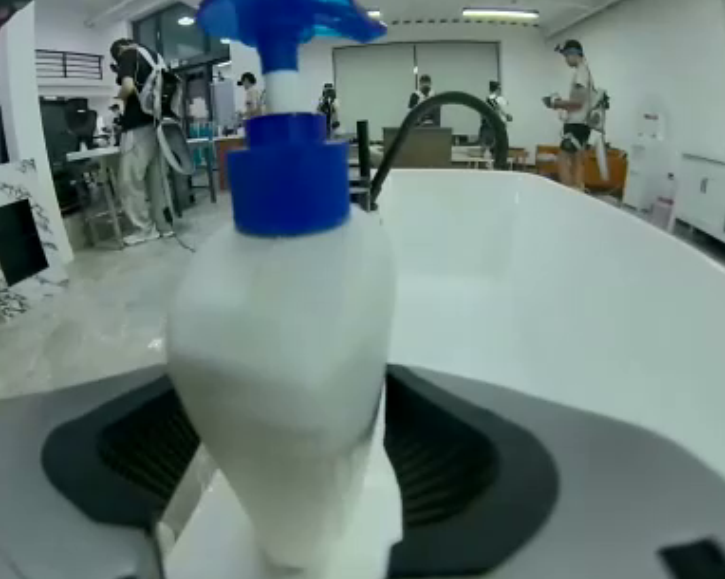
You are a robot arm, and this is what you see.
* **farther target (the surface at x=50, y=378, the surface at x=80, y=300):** The surface at x=80, y=300
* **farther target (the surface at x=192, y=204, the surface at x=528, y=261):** The surface at x=192, y=204
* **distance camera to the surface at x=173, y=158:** 1.65 meters
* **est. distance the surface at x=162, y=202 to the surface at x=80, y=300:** 1.02 meters
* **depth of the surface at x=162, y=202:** 1.79 meters
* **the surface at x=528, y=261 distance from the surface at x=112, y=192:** 2.78 meters
